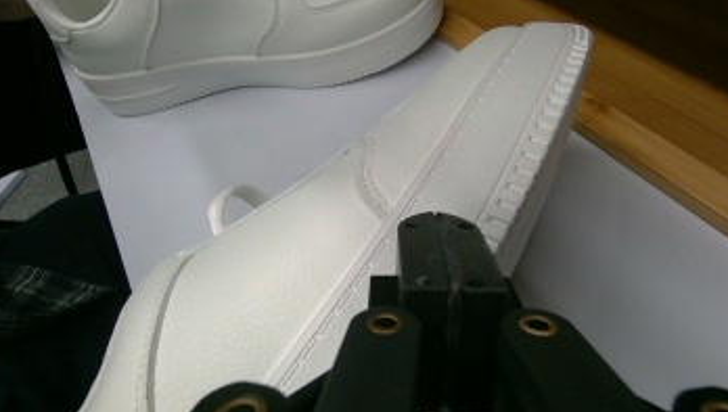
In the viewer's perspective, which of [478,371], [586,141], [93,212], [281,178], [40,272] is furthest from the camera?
[93,212]

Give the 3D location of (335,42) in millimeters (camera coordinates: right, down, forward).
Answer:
(-18, -109, 307)

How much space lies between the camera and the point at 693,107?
236 mm

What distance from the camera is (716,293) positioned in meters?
0.180

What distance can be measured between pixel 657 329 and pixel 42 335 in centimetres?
36.7

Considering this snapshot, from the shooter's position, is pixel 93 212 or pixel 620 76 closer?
pixel 620 76

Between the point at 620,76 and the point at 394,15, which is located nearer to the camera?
the point at 620,76

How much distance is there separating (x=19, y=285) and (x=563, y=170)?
375 mm

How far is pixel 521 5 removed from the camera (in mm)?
328

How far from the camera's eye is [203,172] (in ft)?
1.012

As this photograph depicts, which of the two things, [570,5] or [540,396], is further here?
[570,5]

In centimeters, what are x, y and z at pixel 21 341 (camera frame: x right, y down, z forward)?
(-22.6, 9.0, 30.9)

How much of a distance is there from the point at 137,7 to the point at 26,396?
0.838 feet

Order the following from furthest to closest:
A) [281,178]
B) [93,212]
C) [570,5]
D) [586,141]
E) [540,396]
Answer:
[93,212]
[570,5]
[281,178]
[586,141]
[540,396]

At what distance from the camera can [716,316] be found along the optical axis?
0.175 metres

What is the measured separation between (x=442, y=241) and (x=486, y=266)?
0.013m

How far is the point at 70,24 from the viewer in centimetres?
31.4

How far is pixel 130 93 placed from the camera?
0.350 meters

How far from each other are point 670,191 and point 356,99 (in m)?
0.197

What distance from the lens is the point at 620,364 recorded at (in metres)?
0.175

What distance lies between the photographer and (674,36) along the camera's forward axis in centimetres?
27.1

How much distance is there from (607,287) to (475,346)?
0.148 meters

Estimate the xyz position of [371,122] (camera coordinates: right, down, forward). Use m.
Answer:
(0.005, -0.055, 0.299)
